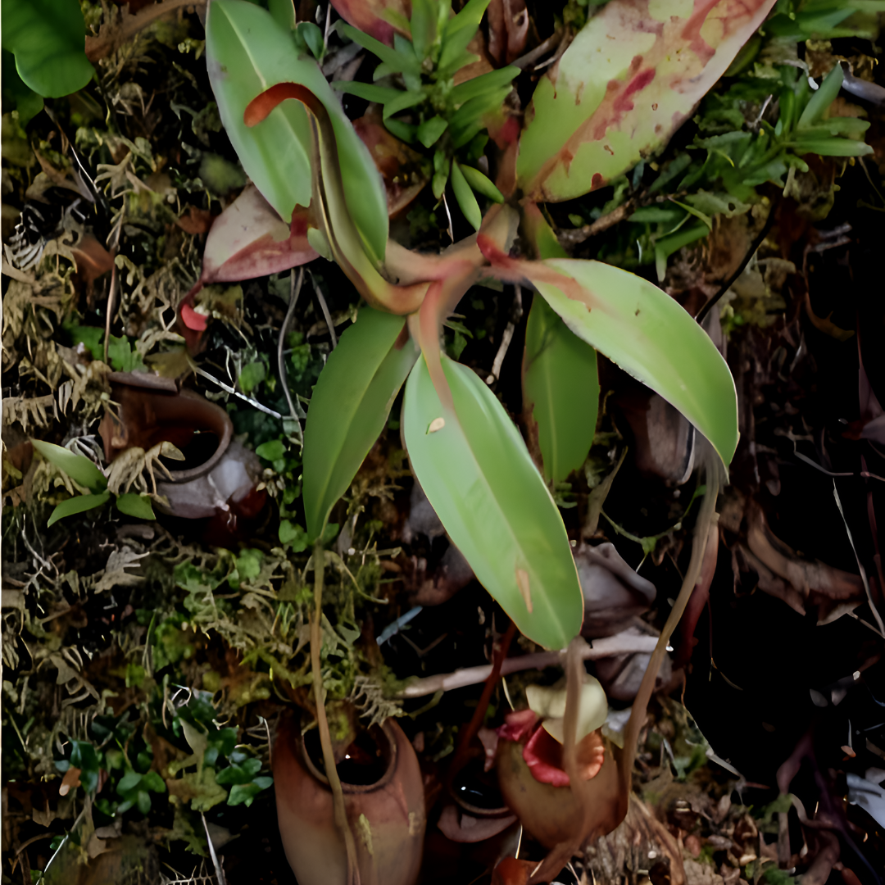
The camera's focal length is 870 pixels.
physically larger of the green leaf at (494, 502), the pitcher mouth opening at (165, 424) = The green leaf
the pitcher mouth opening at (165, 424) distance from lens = 0.458 m
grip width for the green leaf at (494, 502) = 0.048 m
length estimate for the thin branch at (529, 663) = 0.139 m
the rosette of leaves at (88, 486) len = 0.074 m
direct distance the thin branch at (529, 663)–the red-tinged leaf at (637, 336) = 0.179 m
